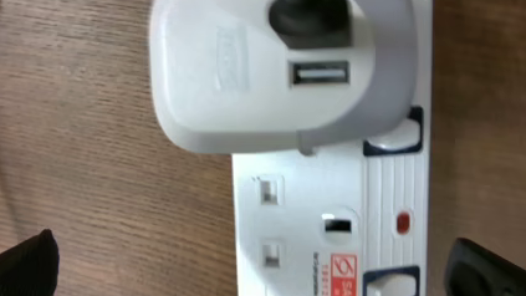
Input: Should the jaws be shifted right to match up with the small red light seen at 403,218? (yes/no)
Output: Yes
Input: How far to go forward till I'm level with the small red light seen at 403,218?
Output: 3.4 centimeters
